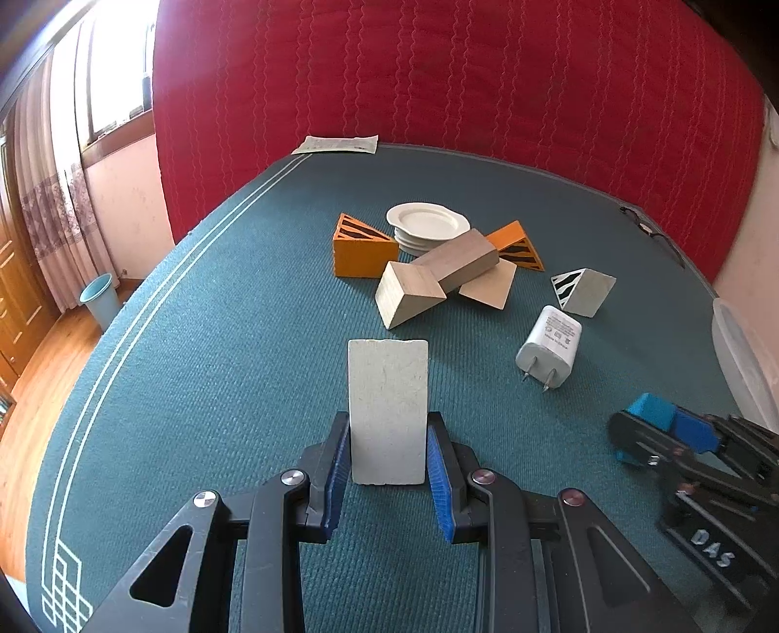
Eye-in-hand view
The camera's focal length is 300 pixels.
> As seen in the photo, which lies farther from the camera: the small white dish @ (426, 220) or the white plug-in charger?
The small white dish.
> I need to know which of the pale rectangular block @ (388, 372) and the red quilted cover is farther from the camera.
The red quilted cover.
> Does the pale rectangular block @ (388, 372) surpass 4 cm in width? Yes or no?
No.
